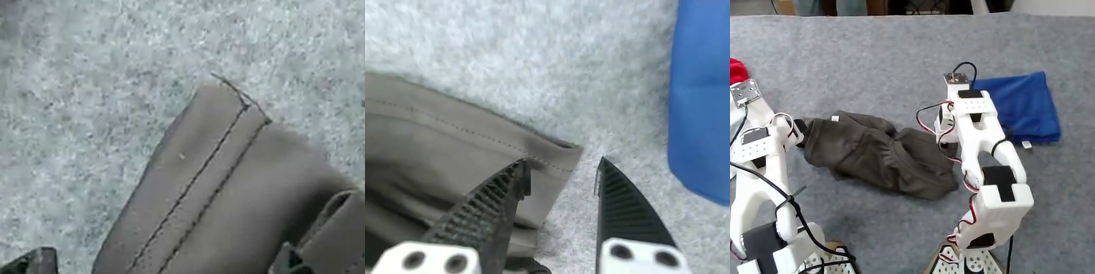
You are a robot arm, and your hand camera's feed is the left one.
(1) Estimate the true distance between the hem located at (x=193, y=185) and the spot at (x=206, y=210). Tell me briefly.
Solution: About 0.007 m, straight-line.
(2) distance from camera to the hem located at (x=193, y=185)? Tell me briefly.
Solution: 0.157 m, roughly.
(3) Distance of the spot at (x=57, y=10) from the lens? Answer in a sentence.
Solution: That's 0.165 m.
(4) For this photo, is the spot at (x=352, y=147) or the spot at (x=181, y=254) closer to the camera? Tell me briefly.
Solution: the spot at (x=181, y=254)
